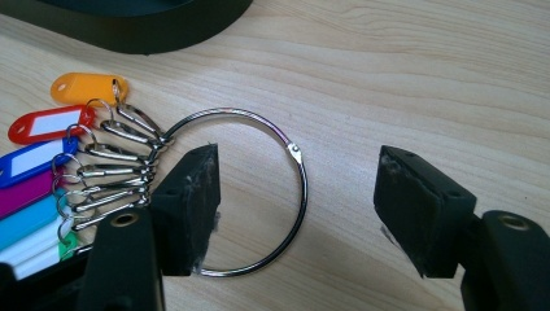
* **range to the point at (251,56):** 17.8 cm.
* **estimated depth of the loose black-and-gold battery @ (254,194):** No loose black-and-gold battery in view.
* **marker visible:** N.
